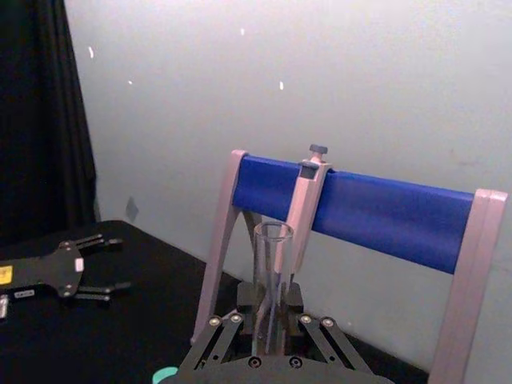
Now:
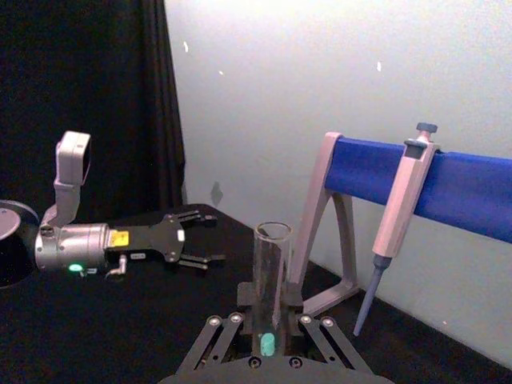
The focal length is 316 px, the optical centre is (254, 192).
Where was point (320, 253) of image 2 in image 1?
[237, 267]
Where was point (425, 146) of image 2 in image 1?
[317, 167]
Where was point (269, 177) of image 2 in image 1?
[184, 191]
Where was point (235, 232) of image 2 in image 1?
[151, 250]
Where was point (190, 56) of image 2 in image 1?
[96, 63]
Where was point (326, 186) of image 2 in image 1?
[233, 202]
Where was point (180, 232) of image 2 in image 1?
[78, 261]
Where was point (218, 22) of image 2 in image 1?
[125, 29]
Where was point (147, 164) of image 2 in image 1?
[51, 179]
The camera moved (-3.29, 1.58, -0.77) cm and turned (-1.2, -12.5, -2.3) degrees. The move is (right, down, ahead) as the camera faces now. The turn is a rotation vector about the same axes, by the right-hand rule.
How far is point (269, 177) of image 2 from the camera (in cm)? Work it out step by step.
Same point in image 1: (184, 191)
Lens distortion: small
Without the rotation = (184, 191) rotated by (1.2, 12.5, 2.3) degrees = (254, 183)
Disparity in x = 254 - 269 = -15 px
Pixels from centre = 254 - 254 = 0 px
Depth = (focal length · move right - pixels from centre · move ahead) / disparity = (316 · (-3.29) - 0 · (-0.77)) / (-15) = (-1039.64 - 0) / (-15) = -1039.64 / (-15) = 69.3 cm
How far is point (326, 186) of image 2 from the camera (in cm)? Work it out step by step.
Same point in image 1: (233, 202)
Lens distortion: small
Without the rotation = (233, 202) rotated by (1.2, 12.5, 2.3) degrees = (302, 196)
Disparity in x = 302 - 326 = -24 px
Pixels from centre = 302 - 254 = 48 px
Depth = (focal length · move right - pixels from centre · move ahead) / disparity = (316 · (-3.29) - 48 · (-0.77)) / (-24) = (-1039.64 - (-36.96)) / (-24) = -1002.68 / (-24) = 41.8 cm
